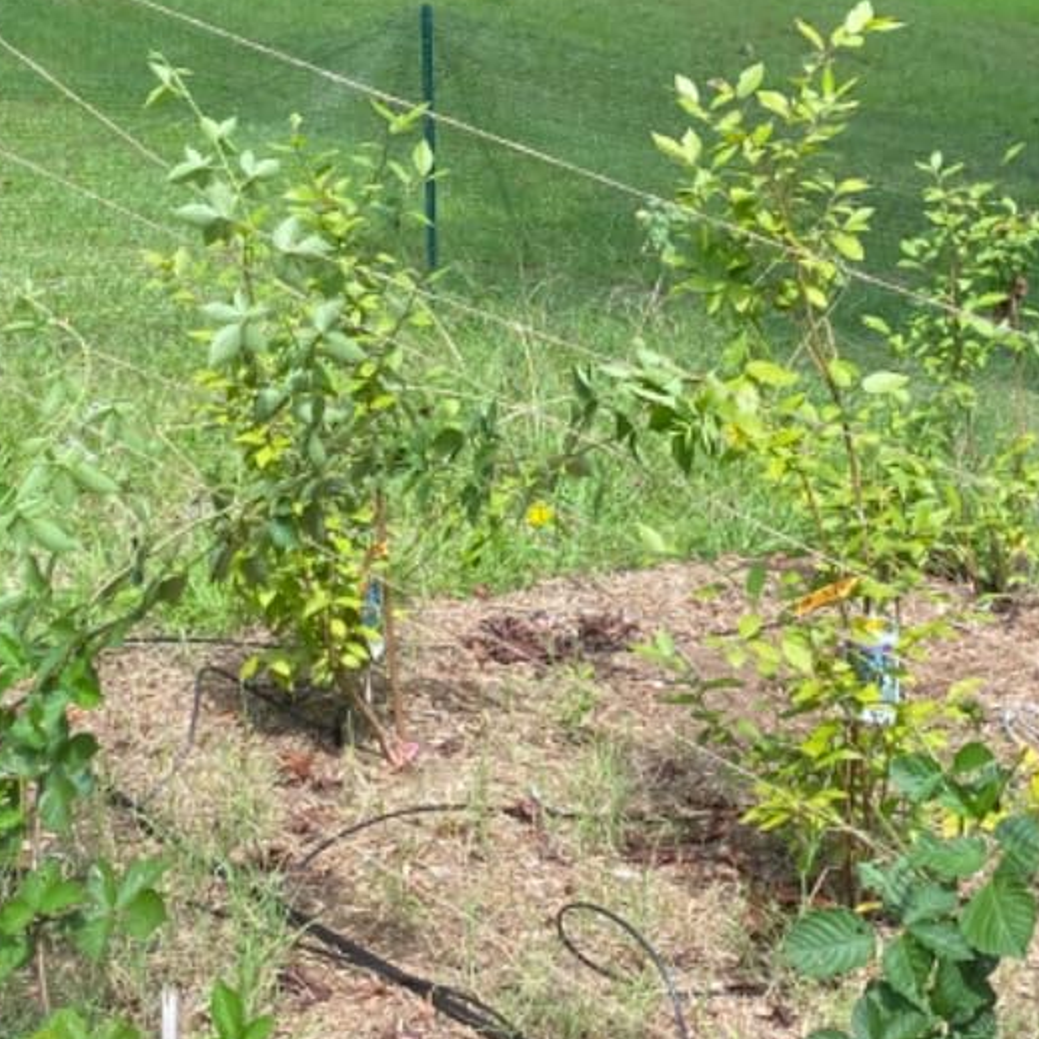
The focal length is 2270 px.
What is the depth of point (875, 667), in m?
2.902
